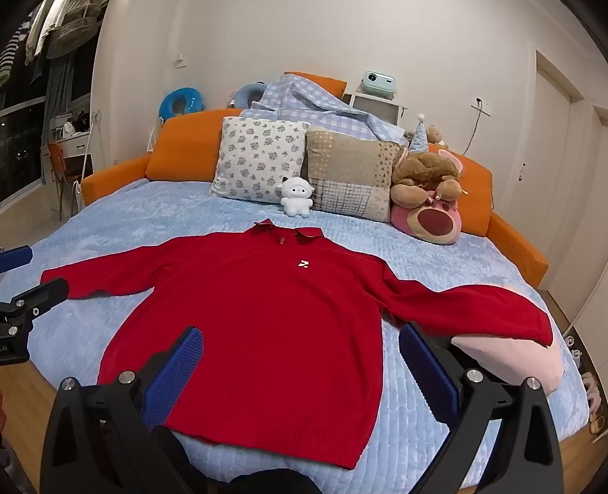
point (293, 371) vs point (403, 135) nearer: Point (293, 371)
point (275, 413) distance from viewpoint: 10.8 inches
camera-to-point (444, 216) distance: 34.8 inches
point (324, 170) observed depth: 36.7 inches
point (298, 65) depth estimate: 44.9 inches
estimated depth of point (503, 235): 36.7 inches
